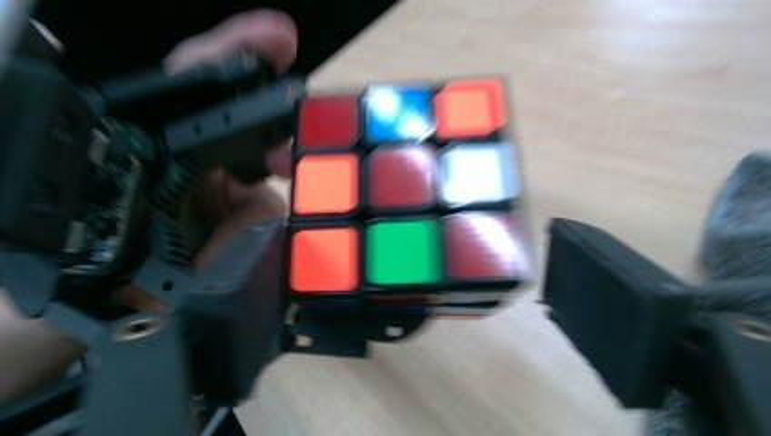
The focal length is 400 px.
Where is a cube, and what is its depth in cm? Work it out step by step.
Position in the image: (406, 186)
Opposite edges: (292, 203), (519, 195)
Apparent size = √((519 - 292)² + (203 - 195)²) = 227 px
True size ≈ 5.8 cm
Distance = focal length · true size / apparent size = 400 · 5.8 / 227 = 10.2 cm
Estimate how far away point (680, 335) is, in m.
0.063
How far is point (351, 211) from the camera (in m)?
0.106
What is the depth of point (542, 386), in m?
0.176
